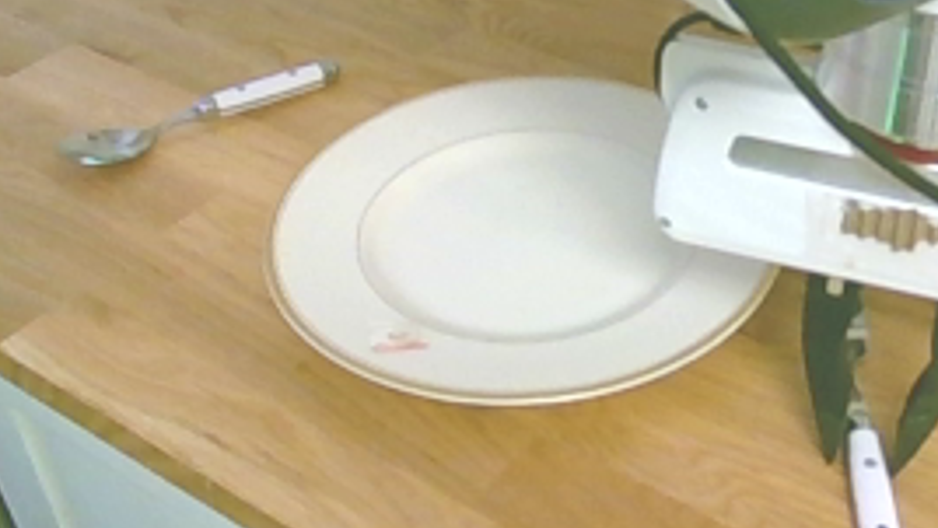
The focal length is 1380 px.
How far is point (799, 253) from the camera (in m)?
0.522
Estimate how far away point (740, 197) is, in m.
0.519
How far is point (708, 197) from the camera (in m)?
0.524
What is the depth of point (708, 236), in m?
0.533
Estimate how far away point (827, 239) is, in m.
0.515
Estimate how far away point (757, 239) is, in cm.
52.6
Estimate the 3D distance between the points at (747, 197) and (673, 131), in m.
0.037
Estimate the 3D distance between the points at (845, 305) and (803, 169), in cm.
6.2
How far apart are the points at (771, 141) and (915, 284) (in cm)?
7.6
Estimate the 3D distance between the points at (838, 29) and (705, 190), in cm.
15.7
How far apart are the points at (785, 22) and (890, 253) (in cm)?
16.4
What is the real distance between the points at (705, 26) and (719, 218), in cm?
7.4
